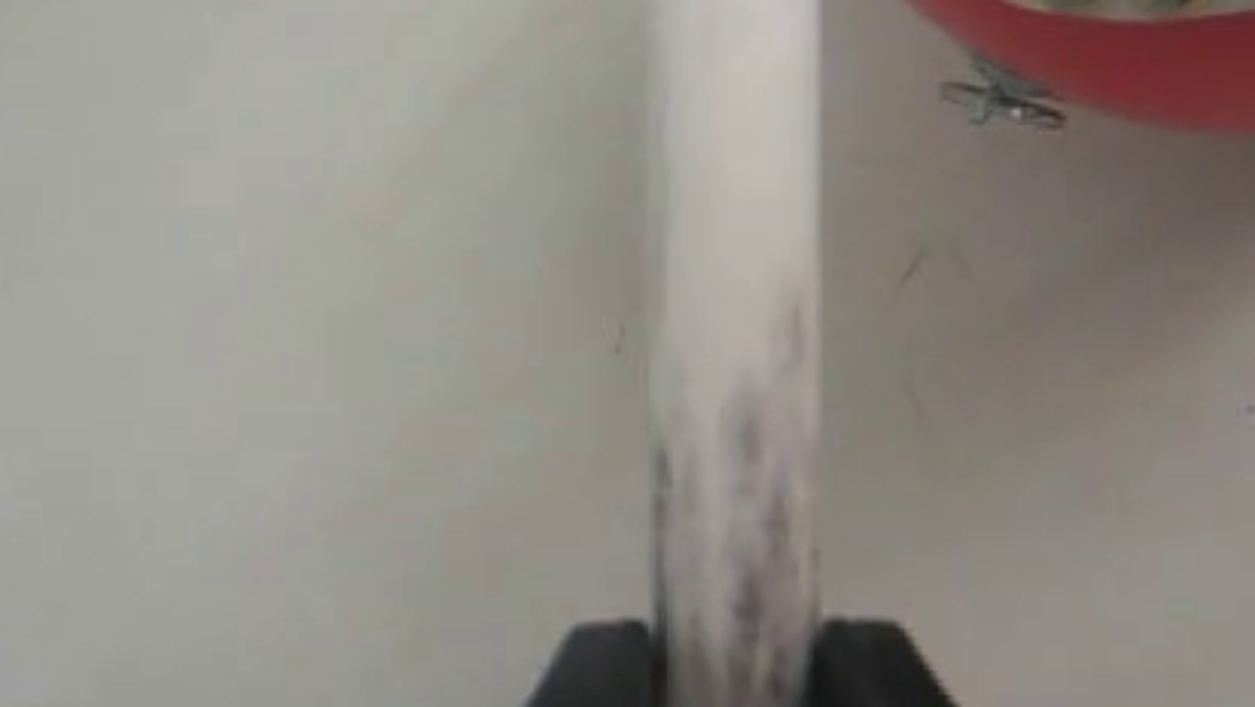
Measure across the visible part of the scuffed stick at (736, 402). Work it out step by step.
Physical size ≈ 1.2 cm
Endpoints: (650, 402), (820, 402)
Size in pixels = 820 − 650 = 170 px
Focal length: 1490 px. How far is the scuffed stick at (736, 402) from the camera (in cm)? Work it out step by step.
Depth = focal length × physical size ÷ size in pixels = 1490 × 1.2 ÷ 170 = 10.5 cm
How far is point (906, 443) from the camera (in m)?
0.294
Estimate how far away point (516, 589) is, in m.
0.344
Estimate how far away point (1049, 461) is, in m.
0.279
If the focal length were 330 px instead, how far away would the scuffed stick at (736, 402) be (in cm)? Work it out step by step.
Depth = focal length × physical size ÷ size in pixels = 330 × 1.2 ÷ 170 = 2.3 cm
